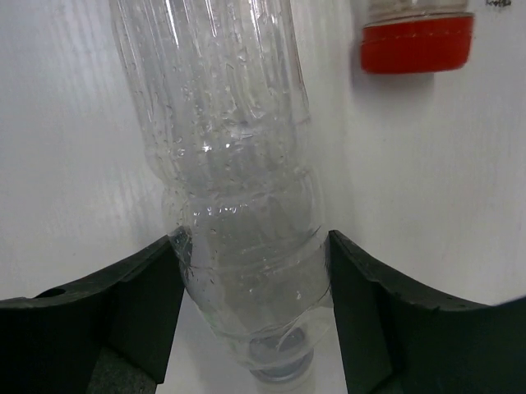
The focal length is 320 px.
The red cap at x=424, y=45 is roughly 2 centimeters across.
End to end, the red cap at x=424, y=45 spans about 4 centimeters.
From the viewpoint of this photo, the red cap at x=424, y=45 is 12 centimeters away.
